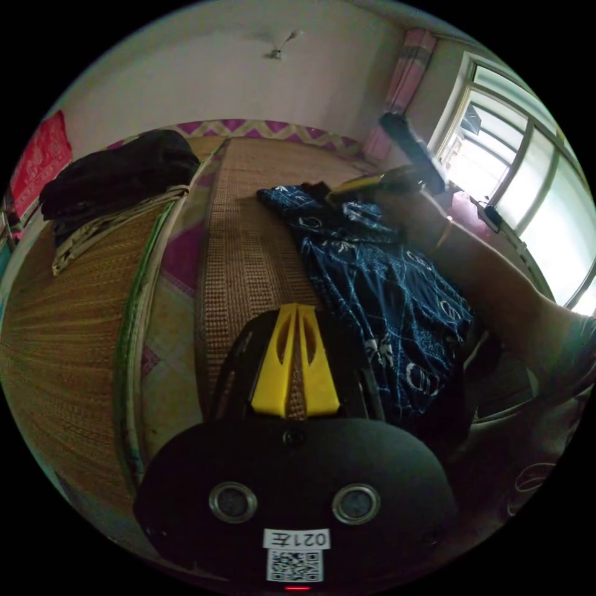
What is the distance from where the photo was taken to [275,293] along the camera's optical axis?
0.311m

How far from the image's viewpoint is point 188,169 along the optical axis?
12.05 inches

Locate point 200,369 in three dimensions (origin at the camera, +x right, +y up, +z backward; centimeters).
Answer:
(-14.3, -9.0, -21.2)

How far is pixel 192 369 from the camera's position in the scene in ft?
0.723

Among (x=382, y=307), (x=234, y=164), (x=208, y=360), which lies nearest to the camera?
(x=208, y=360)

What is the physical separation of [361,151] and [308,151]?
1.069 m

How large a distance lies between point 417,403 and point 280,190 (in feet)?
2.192

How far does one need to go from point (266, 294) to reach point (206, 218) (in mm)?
288

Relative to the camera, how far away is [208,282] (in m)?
0.287

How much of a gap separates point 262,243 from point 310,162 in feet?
3.248

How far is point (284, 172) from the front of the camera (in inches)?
27.29

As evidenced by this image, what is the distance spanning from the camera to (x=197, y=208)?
1.369ft

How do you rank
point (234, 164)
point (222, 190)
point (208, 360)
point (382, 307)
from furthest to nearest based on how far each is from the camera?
point (234, 164) → point (222, 190) → point (382, 307) → point (208, 360)

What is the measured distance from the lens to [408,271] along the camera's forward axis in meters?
0.430

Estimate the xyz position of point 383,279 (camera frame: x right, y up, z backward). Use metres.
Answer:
(0.191, 0.060, -0.383)

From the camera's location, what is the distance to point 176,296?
0.900 feet

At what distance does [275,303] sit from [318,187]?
506 mm

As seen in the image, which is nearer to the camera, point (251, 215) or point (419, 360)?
point (419, 360)

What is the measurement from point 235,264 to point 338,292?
209mm

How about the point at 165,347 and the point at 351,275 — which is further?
the point at 351,275

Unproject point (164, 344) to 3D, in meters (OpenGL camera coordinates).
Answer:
(-0.222, -0.064, -0.226)

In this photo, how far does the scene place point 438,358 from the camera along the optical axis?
1.019 feet

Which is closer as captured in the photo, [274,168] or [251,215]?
[251,215]
